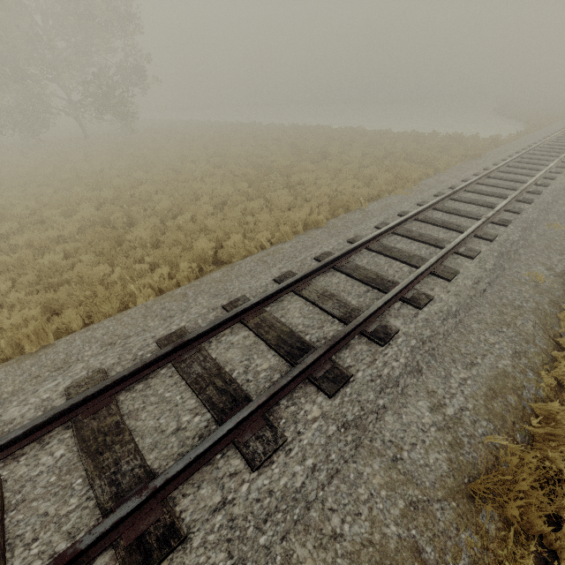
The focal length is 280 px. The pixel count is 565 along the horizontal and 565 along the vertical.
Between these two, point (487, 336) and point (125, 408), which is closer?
point (125, 408)

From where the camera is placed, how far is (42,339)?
4820mm

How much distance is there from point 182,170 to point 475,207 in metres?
12.8

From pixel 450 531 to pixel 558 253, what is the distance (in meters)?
7.07

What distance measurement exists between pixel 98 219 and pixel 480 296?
36.2 ft

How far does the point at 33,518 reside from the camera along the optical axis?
2.65 meters

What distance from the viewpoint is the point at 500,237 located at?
7.09m

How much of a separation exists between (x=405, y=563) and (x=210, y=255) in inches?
269

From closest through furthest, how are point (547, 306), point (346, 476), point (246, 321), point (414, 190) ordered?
point (346, 476) → point (246, 321) → point (547, 306) → point (414, 190)

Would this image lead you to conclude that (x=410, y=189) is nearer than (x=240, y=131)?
Yes

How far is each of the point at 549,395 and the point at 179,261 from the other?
768 cm

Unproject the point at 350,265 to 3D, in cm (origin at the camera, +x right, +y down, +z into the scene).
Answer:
(146, -37, 609)

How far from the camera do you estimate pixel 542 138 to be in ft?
60.4

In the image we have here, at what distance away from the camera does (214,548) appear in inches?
96.6

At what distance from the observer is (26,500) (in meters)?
2.76

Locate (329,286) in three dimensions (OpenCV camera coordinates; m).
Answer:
(0.93, 0.08, 5.57)

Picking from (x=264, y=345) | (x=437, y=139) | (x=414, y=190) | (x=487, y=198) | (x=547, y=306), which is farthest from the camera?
(x=437, y=139)

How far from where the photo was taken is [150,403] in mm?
3592

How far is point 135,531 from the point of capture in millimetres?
2496

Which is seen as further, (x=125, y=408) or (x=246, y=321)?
(x=246, y=321)

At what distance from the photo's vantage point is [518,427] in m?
3.56
